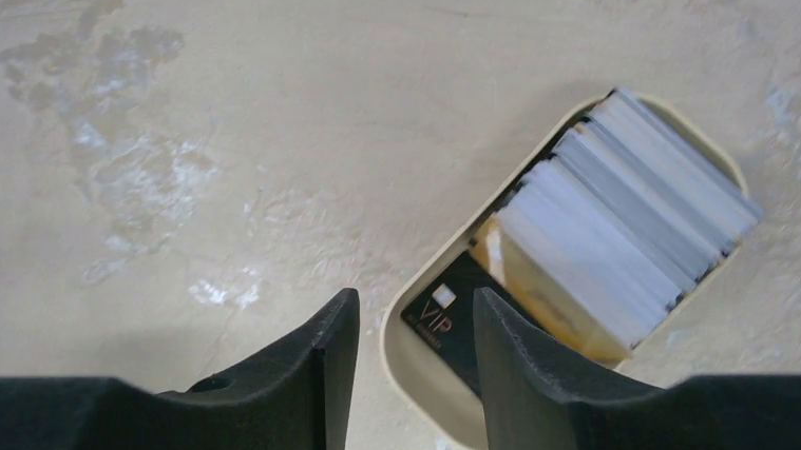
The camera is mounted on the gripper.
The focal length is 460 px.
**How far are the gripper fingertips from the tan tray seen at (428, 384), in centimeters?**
Distance is 13.1 centimeters.

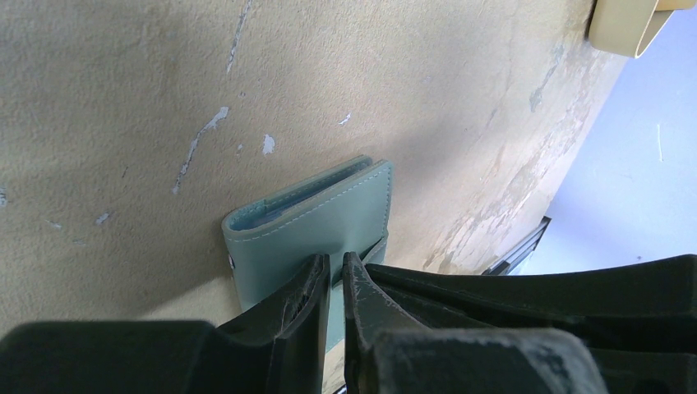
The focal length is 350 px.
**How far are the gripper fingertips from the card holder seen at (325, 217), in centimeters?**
Distance is 2.1 centimeters.

